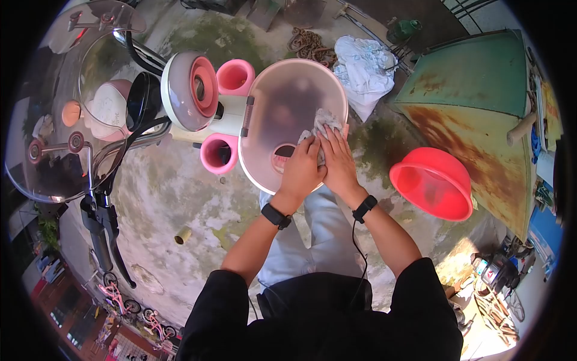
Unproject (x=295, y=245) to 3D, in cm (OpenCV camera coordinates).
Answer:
(3.3, 21.3, 60.6)

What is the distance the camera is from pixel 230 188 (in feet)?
4.159

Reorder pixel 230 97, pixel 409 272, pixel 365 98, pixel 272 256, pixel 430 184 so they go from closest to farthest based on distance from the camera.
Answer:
1. pixel 409 272
2. pixel 230 97
3. pixel 272 256
4. pixel 365 98
5. pixel 430 184

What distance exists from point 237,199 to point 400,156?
121.7cm

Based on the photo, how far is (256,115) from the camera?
0.462 m

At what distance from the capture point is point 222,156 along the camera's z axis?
488 millimetres

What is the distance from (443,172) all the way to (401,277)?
673mm

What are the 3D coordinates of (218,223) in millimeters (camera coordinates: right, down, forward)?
(-531, 324, 1368)

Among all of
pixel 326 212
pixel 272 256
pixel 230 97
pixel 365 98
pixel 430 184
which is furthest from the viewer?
pixel 430 184

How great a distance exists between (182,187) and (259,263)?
1205 millimetres

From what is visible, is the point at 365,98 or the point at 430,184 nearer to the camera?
the point at 365,98

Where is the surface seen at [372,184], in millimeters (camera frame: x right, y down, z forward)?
(619, 12, 1220)

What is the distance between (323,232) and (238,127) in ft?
1.524

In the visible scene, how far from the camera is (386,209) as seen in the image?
130.1 centimetres

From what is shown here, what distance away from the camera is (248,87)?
0.452 m

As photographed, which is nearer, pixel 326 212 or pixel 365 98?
pixel 326 212

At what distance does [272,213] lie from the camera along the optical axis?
0.349 meters

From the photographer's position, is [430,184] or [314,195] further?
[430,184]

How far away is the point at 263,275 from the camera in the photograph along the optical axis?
21.11 inches

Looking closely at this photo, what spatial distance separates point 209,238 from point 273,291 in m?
1.141

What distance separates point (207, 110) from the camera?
0.311 meters

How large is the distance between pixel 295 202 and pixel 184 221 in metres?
1.393

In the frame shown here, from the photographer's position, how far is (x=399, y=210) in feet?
4.266
